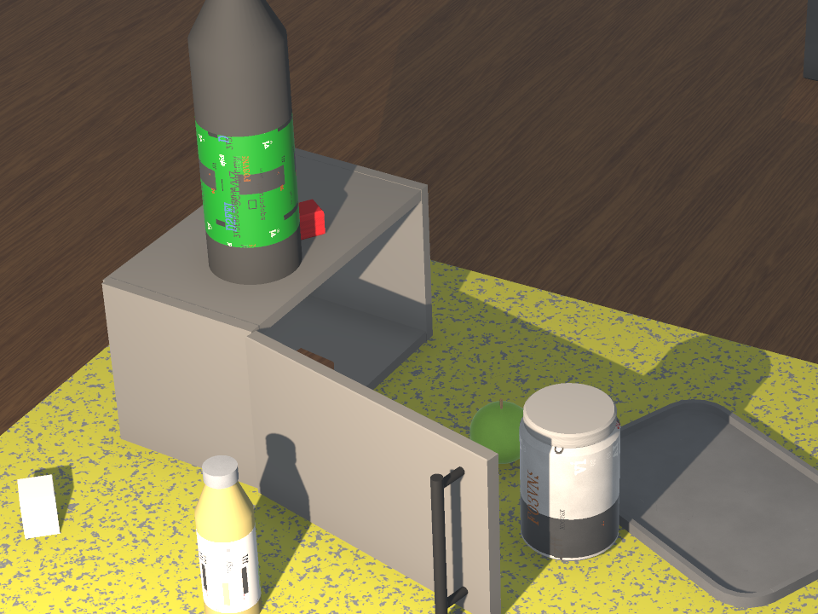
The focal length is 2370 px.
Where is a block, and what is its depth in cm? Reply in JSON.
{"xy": [38, 506], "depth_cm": 215.2}
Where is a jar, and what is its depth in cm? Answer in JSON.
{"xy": [569, 472], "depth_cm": 205.3}
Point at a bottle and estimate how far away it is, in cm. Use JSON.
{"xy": [227, 541], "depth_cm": 200.5}
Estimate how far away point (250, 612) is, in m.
2.054
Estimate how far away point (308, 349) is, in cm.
239.5
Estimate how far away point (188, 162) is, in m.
4.411
